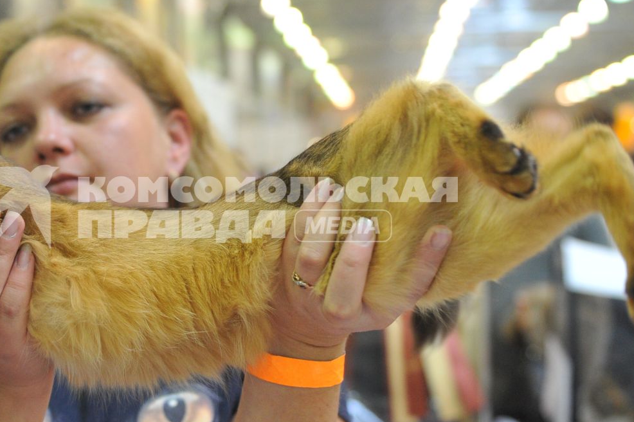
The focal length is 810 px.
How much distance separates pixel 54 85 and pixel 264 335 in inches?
24.5

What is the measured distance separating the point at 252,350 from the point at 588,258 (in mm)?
2065

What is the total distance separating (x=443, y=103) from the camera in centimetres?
127

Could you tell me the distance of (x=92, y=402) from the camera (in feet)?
5.26

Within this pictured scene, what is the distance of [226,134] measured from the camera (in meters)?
7.77

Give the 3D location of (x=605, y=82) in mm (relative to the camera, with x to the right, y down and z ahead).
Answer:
(9651, -4351, 28945)

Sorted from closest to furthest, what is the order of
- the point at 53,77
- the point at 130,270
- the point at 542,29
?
the point at 130,270, the point at 53,77, the point at 542,29

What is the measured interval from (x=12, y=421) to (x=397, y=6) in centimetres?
2031

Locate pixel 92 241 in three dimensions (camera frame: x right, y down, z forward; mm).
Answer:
(-354, 48, 1244)

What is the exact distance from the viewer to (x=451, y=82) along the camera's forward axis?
4.42ft

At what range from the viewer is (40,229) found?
1.21 metres

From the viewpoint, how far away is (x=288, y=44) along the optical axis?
19502 millimetres

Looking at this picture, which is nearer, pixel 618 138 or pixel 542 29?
pixel 618 138

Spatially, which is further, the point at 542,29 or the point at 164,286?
the point at 542,29

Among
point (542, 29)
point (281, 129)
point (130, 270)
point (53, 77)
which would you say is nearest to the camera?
point (130, 270)

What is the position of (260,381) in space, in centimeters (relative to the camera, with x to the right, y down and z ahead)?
(-9, 28, 134)

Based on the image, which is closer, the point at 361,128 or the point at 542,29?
the point at 361,128

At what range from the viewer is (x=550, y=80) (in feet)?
104

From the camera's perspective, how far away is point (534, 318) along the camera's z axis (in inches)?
144

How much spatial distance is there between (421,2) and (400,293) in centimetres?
2037

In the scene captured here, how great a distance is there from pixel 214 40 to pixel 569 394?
17171 millimetres

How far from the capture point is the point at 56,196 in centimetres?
129

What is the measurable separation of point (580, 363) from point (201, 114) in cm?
179
